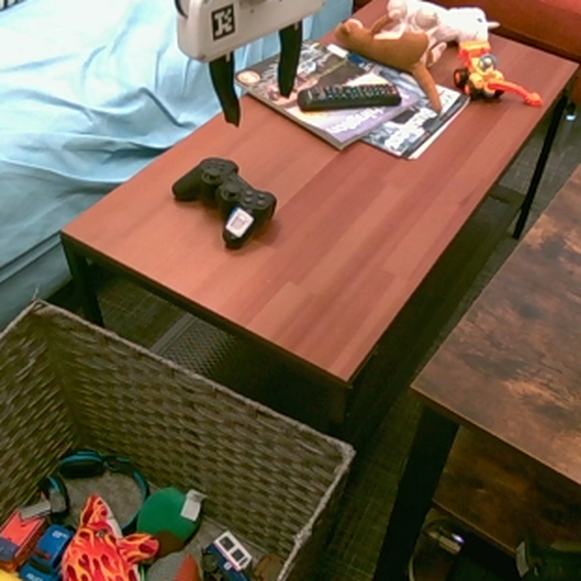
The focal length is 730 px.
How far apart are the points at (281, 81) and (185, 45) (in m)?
0.171
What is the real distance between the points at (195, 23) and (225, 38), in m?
0.043
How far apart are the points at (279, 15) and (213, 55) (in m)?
0.098
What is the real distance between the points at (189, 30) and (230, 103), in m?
0.113
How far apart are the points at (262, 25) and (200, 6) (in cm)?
9.3
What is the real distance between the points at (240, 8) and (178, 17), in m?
0.066
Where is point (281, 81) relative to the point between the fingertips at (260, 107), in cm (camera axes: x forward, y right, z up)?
1.3, 2.4, 3.5
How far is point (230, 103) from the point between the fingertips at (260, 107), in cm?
5.9
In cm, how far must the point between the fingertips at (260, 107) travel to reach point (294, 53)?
7.5
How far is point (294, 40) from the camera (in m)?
0.859
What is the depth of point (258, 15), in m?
0.786
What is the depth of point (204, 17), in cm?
72.9
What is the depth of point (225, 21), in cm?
75.3
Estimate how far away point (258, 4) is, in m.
0.779
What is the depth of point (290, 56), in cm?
86.9
